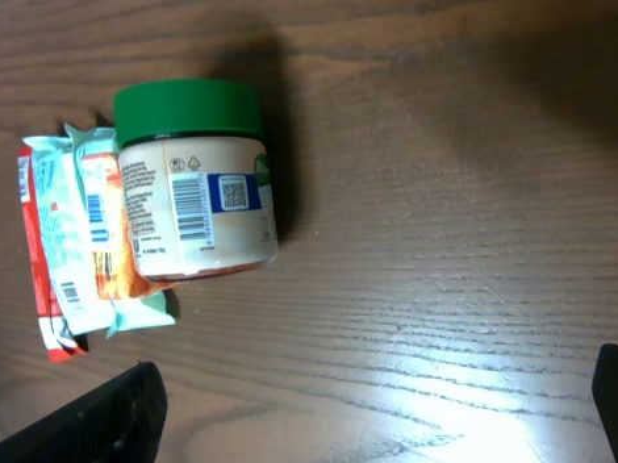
Measured at the fingertips, my distance to the jar is 131mm.
